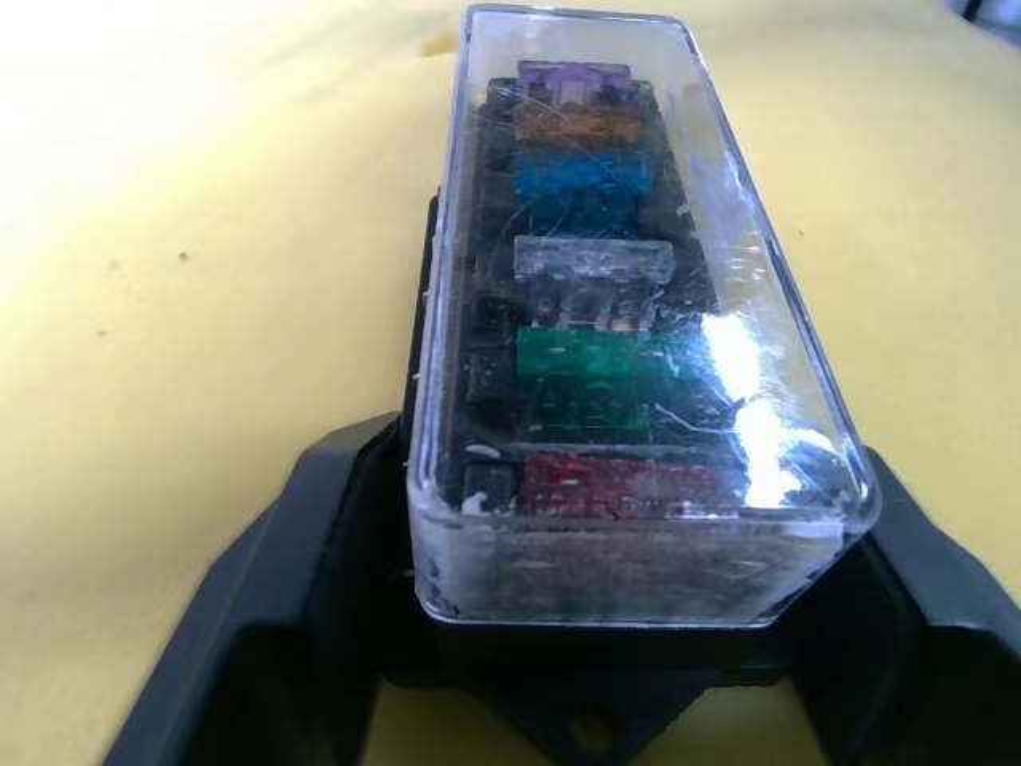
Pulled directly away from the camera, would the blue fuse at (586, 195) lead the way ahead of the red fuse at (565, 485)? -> Yes.
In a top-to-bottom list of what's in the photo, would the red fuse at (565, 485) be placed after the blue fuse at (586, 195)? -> Yes.
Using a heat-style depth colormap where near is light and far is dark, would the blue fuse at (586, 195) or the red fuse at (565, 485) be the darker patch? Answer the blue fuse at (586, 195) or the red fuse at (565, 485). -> The blue fuse.
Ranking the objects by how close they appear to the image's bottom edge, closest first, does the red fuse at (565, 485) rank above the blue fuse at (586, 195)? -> Yes.
